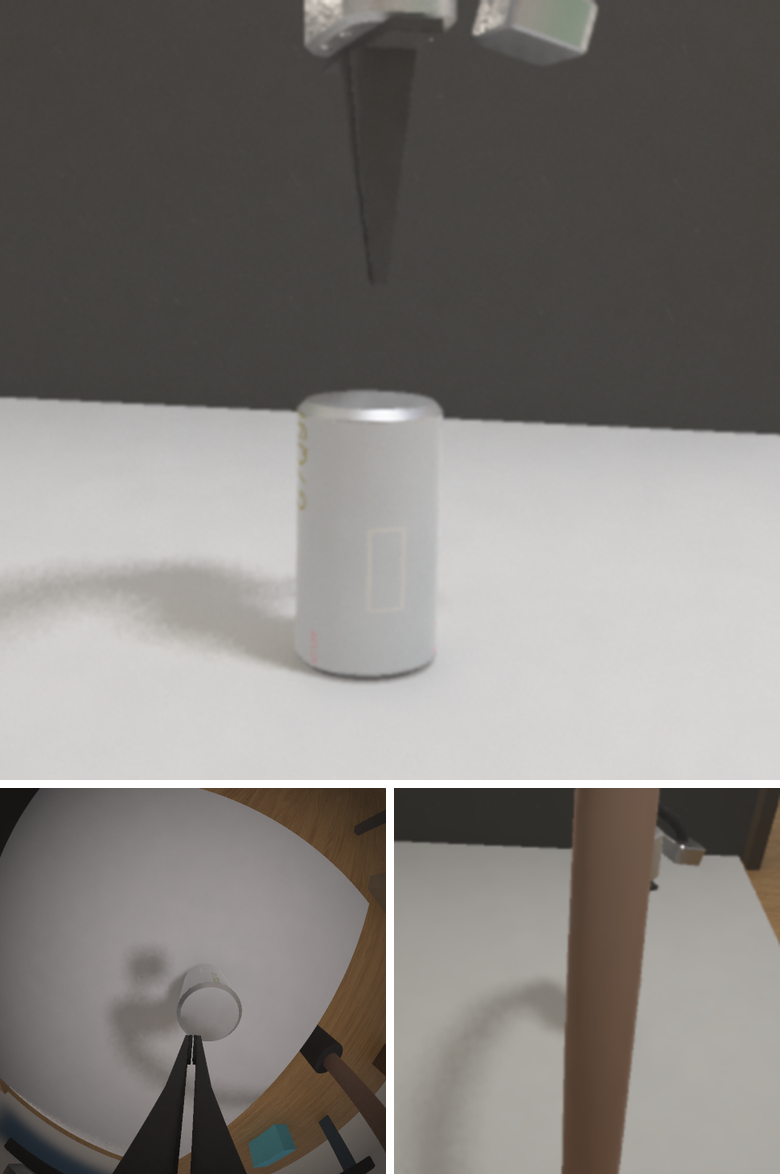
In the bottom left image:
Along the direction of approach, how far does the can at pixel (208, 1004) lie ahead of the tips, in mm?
52 mm.
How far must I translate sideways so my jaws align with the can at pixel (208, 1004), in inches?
Right by 0.5 in.
